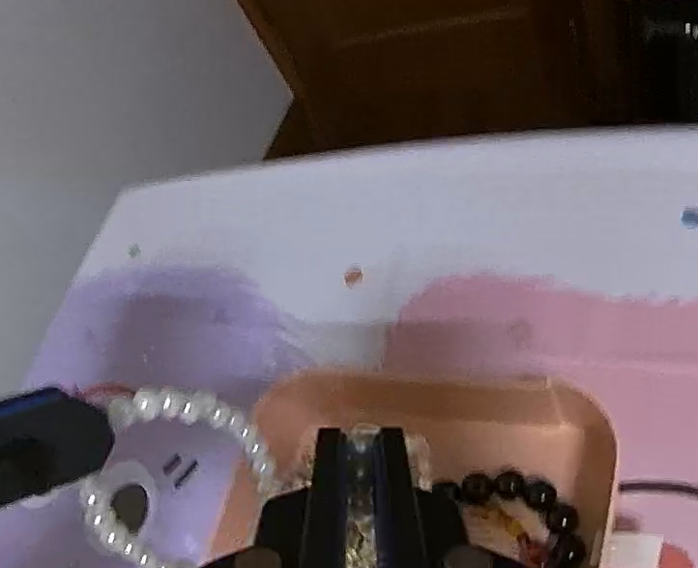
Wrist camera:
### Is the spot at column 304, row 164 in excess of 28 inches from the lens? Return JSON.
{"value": false}

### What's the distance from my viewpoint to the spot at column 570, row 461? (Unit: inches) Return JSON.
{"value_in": 10.1}

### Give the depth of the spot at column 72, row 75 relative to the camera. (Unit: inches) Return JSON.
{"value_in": 40.3}

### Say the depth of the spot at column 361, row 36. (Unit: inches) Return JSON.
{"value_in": 58.3}

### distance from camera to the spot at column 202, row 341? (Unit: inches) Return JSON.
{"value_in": 16.0}

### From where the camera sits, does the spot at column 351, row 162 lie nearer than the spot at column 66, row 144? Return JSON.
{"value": true}

